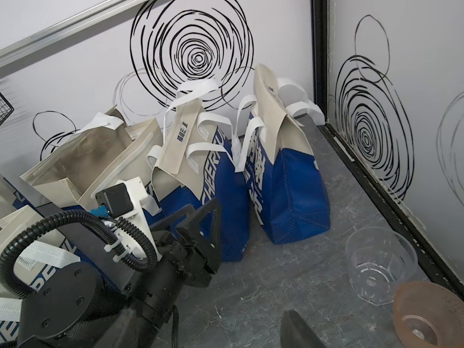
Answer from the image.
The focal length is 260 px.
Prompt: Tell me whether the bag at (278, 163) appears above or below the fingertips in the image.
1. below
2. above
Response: 2

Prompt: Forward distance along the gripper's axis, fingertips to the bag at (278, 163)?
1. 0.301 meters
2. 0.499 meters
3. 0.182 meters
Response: 1

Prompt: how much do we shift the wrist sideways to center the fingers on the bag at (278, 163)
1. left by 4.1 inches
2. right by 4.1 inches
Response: 2

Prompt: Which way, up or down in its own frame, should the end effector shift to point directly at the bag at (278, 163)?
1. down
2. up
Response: 1

